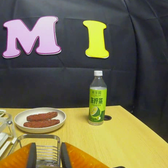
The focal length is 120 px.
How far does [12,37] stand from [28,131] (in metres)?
0.626

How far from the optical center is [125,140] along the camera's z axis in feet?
1.025

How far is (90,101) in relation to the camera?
430 mm

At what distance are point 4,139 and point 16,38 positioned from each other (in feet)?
2.097

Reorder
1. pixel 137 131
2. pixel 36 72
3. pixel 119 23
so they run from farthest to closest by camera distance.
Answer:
pixel 119 23 > pixel 36 72 > pixel 137 131

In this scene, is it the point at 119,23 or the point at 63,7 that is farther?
the point at 119,23

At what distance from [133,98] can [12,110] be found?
2.709 feet

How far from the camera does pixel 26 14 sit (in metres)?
0.595

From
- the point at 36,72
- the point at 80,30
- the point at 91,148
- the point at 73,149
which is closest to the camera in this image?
the point at 73,149

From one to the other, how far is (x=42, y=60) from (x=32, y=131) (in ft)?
1.547

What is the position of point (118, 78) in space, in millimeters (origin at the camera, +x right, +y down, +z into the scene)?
(241, -46, 802)

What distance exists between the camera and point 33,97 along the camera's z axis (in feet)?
2.136

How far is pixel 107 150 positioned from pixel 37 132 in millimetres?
227

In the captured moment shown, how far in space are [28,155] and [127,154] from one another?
26.3 centimetres

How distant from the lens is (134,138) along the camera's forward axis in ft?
1.070

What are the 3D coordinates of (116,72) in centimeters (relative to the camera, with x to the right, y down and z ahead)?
(22.4, -8.9, 79.3)

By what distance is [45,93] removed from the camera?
66.8 centimetres

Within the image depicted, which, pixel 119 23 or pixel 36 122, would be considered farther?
pixel 119 23

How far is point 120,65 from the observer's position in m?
0.799

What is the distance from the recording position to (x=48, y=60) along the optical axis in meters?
0.658

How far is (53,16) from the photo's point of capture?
64.6 cm

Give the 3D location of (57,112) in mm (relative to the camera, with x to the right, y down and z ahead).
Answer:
(-110, 140, 489)

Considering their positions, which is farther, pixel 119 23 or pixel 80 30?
pixel 119 23
